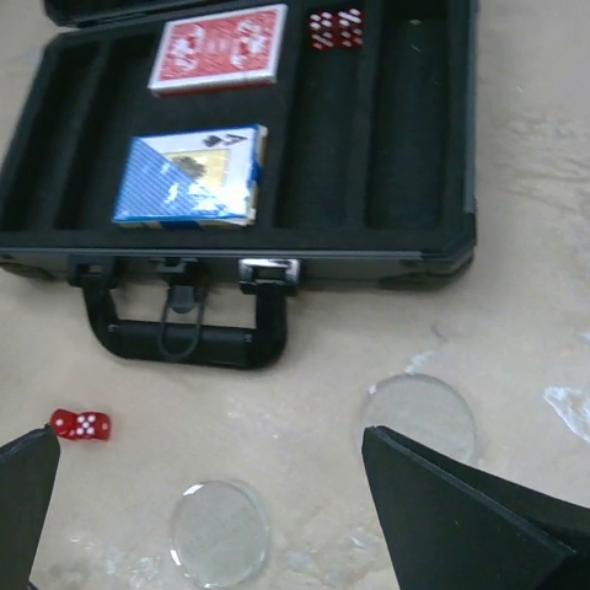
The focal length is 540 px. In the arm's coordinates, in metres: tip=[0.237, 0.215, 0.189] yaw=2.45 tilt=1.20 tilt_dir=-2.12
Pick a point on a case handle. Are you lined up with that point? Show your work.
Case handle: pixel (232, 347)
Where the gripper would land if lowered vertically: (320, 492)
Offset right in the image ≈ -0.042 m
Offset up in the image ≈ 0.083 m
Image right, in the arm's axes = (cos(yaw), sin(yaw)) = (cos(2.45), sin(2.45)) = (-0.770, 0.638)
Image up, in the arm's axes = (-sin(yaw), cos(yaw)) = (-0.638, -0.770)
Move = offset right · image right + offset up · image up = -0.042 · (-0.770, 0.638) + 0.083 · (-0.638, -0.770) = (-0.021, -0.091) m
Target = tip + move = (0.237, 0.215) + (-0.021, -0.091) = (0.216, 0.124) m
Length of the move = √((-0.021)² + (-0.091)²) = 0.093 m
Lined up (within 0.02 m)? 0.093 ≥ 0.02, so no
